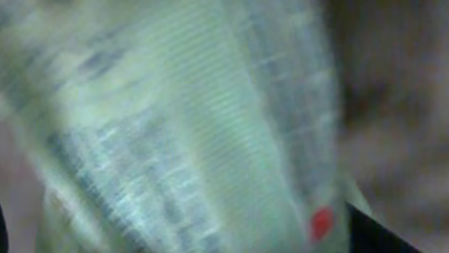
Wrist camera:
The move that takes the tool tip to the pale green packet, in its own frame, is 0 cm to the right, 3 cm up and 1 cm back.
